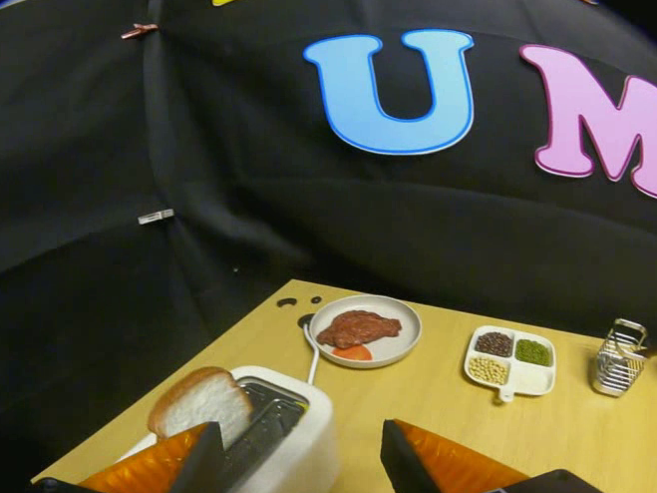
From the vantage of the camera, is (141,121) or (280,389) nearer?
(280,389)

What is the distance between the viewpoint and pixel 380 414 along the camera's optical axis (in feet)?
1.286

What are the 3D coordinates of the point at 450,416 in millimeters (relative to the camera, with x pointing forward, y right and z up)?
(372, 176, -259)

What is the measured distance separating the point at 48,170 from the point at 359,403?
0.834 m

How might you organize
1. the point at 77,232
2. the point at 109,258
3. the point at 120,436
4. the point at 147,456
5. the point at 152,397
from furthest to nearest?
the point at 109,258 → the point at 77,232 → the point at 152,397 → the point at 120,436 → the point at 147,456

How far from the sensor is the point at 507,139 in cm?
51.5

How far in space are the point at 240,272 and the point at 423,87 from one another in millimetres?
729

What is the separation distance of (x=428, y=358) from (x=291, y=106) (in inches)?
25.70

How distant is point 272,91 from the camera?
0.680m

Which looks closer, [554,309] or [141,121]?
[554,309]

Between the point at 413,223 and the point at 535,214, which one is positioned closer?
the point at 535,214

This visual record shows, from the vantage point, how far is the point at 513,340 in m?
0.493

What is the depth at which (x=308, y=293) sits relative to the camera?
0.772 meters

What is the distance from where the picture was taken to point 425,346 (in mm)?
536

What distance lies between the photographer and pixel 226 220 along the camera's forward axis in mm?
854

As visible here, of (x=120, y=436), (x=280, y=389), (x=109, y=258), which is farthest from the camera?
(x=109, y=258)

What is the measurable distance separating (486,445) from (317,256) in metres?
0.604

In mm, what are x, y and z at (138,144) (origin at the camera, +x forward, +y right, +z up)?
(716, -480, 331)

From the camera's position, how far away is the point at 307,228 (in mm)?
787

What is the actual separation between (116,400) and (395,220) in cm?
86.8

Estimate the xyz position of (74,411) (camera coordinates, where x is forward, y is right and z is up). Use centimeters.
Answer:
(52.7, -63.8, -43.8)

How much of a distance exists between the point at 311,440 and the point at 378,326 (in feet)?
1.275

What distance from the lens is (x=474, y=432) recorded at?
0.335m
